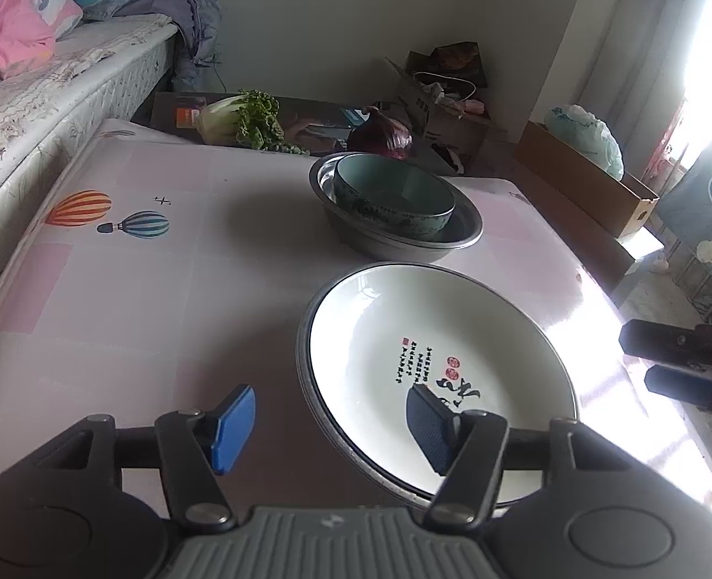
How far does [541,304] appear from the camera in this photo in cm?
39.5

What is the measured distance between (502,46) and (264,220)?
1.61 m

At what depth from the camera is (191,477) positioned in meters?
0.07

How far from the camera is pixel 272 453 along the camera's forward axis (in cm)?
20.9

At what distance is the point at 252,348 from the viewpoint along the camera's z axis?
25.8 cm

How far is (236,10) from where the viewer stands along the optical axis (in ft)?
4.57

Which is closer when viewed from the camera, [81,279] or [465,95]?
[81,279]

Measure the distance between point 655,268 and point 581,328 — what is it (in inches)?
83.73

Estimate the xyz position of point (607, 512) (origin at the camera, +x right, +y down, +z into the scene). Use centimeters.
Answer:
(4.4, 3.8, 5.4)

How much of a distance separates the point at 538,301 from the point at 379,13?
65.33 inches

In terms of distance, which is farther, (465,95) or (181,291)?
(465,95)

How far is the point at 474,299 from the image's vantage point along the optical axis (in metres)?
0.31

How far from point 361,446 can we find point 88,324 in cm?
18.8

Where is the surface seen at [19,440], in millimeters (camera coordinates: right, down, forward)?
(-181, 82, 157)

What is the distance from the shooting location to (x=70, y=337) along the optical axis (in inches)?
8.56

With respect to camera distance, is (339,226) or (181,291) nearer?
(181,291)

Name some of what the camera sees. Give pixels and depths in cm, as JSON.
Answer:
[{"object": "white plate", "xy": [438, 362], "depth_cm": 27.8}, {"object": "onion", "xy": [382, 137], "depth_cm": 59.0}, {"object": "table", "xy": [160, 279], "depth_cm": 27.8}]

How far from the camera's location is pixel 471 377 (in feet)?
0.91
